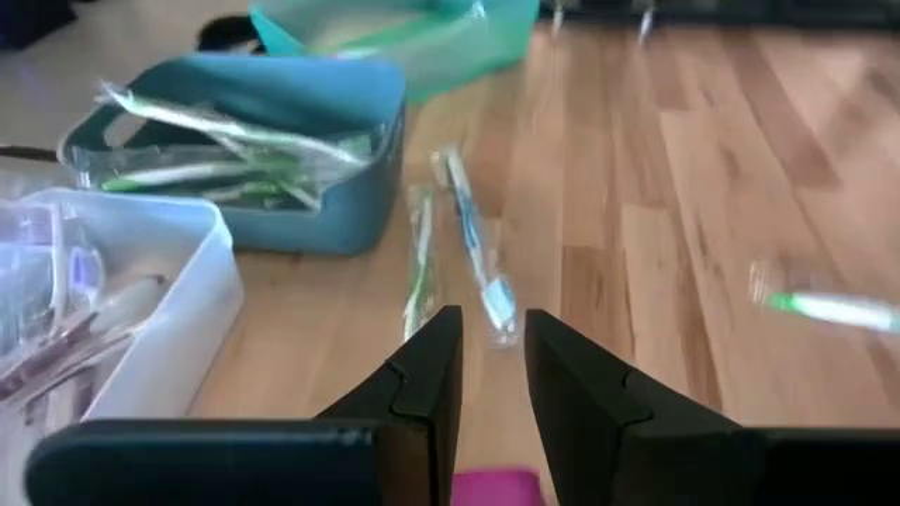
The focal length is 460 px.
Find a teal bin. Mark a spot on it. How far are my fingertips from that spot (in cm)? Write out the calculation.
Where the fingertips would meet: at (495, 336), depth: about 11.0 cm
Teal bin: at (452, 40), depth: about 45.5 cm
Forward = object depth - fingertip depth = 45.5 - 11.0 = 34.5 cm
Right of the fingertips: about -1.1 cm
Down from the fingertips: about -23.7 cm
Total distance = sqrt(forward^2 + right^2 + down^2) = sqrt(34.5^2 + (-1.1)^2 + (-23.7)^2) = 41.9 cm
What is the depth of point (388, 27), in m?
0.572
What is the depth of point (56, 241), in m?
0.254
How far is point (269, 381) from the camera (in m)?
0.258
